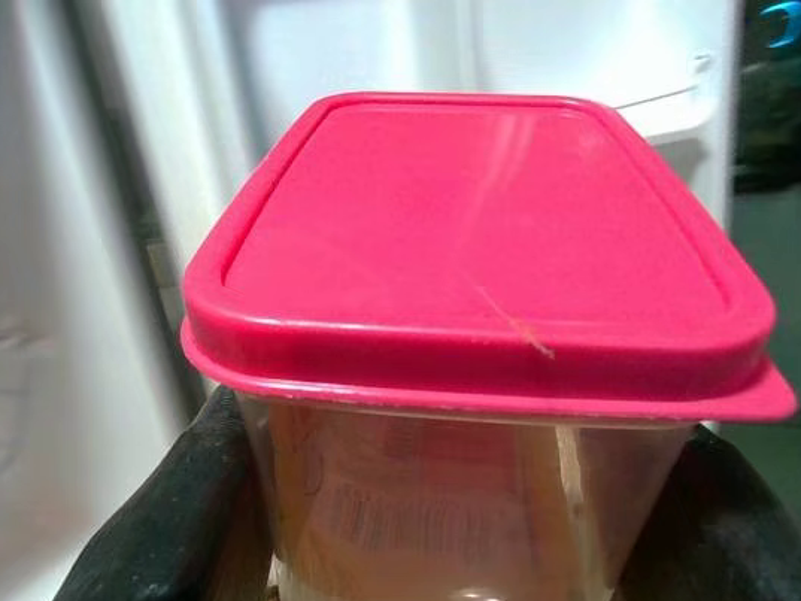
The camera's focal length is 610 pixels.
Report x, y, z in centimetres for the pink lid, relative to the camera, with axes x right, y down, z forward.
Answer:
[0.6, -1.2, 6.9]
